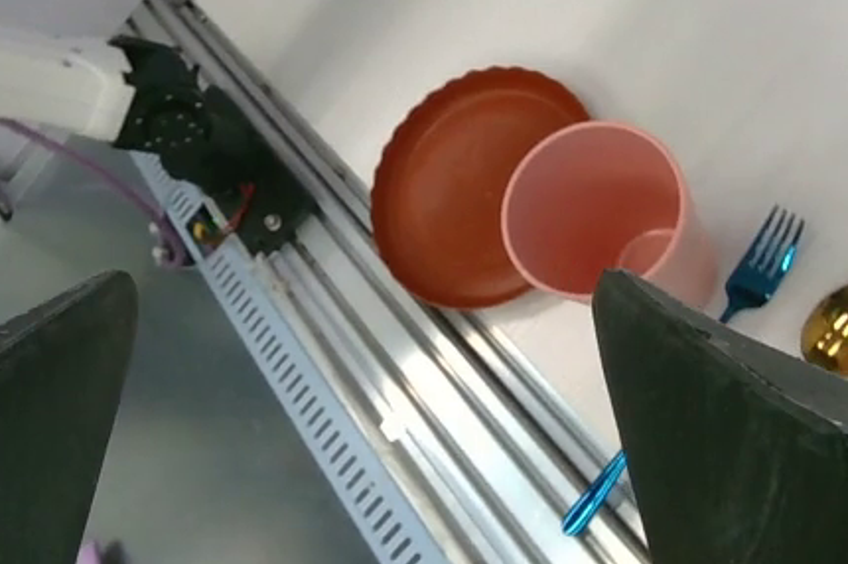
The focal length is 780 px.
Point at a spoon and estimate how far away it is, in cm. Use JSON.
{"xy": [845, 332], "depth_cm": 36.9}
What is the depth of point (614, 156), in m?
0.380
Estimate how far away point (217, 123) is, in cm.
62.5
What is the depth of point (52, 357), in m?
0.109
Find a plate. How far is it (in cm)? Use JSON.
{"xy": [454, 154], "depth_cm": 56.1}
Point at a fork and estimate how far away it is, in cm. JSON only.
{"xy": [766, 263], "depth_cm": 41.5}
